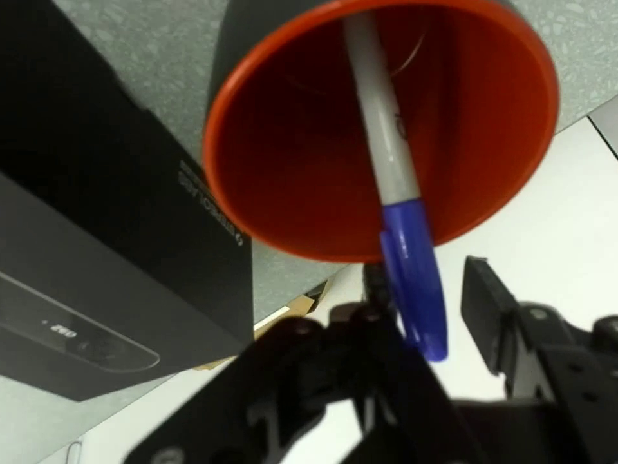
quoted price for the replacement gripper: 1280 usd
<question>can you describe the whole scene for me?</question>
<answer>a robot gripper is reaching toward a capped pen that sits in a round cup lying in view near the top. there's a dark box-like object with some printing on the left, and the surface around is speckled grey with a white area beyond it.</answer>
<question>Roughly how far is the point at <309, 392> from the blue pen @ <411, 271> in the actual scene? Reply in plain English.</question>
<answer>Straight-line distance, the point at <309, 392> to the blue pen @ <411, 271>: 0.045 m.</answer>
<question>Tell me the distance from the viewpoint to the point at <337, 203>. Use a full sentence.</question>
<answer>The camera sees the point at <337, 203> at a depth of 0.164 m.</answer>
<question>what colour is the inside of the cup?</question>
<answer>it's a reddish orange.</answer>
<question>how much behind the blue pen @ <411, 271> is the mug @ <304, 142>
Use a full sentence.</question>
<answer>The mug @ <304, 142> sits deeper in the scene than the blue pen @ <411, 271>, by 0.039 m.</answer>
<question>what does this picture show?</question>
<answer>it's a close-up from a gripper's camera of a pen in a cup, with a dark boxy object off to the left.</answer>
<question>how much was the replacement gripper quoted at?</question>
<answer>1280 usd</answer>
